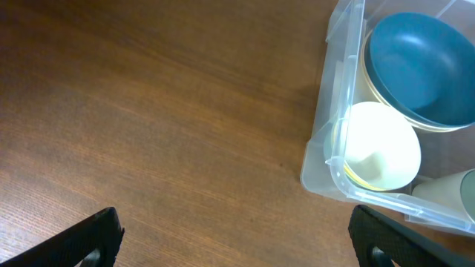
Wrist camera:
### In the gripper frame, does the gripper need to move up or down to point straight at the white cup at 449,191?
down

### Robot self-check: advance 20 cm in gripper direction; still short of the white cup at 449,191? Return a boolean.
false

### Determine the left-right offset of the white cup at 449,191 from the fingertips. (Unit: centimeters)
26.7 cm right

